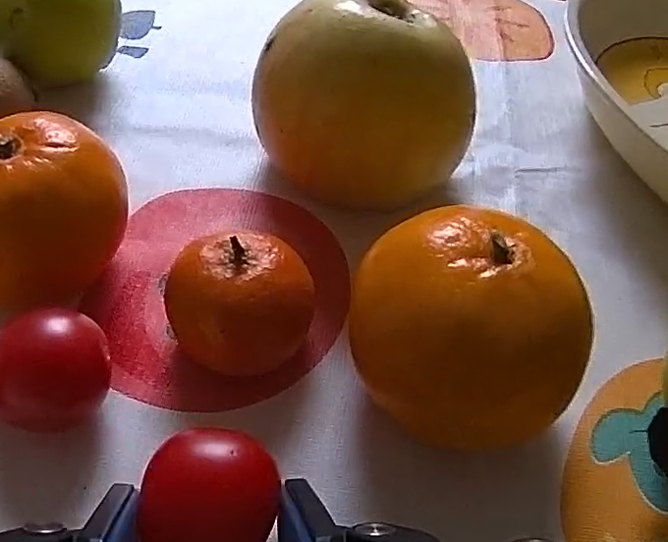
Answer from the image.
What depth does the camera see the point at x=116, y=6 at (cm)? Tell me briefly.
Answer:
The camera is 26.0 centimetres from the point at x=116, y=6.
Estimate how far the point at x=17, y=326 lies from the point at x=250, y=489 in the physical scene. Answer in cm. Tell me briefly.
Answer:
Around 7.2 centimetres, point to point.
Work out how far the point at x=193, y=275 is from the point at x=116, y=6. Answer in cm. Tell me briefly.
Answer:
I get 14.3 centimetres.
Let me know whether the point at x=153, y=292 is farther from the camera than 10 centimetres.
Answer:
yes
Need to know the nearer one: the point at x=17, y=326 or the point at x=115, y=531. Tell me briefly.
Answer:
The point at x=115, y=531 is closer to the camera.
